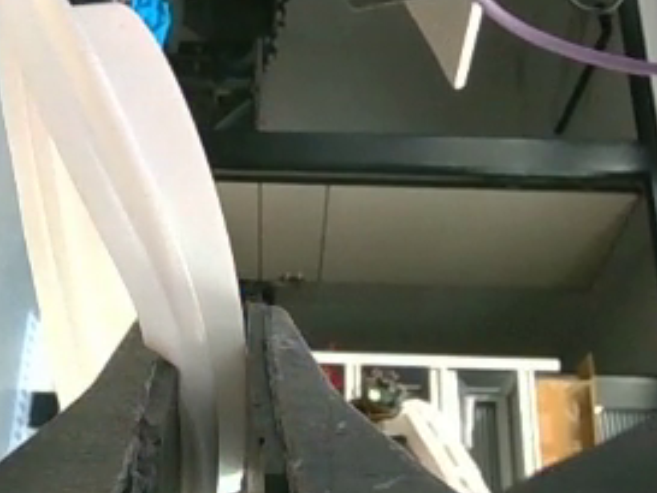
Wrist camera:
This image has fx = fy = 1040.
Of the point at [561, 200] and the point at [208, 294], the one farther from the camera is the point at [561, 200].
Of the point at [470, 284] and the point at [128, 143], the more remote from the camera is the point at [470, 284].
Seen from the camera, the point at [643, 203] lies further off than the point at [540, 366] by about 0.63 meters.
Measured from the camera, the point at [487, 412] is 4.03 meters away.
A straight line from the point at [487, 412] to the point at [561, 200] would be 1.08 meters long.
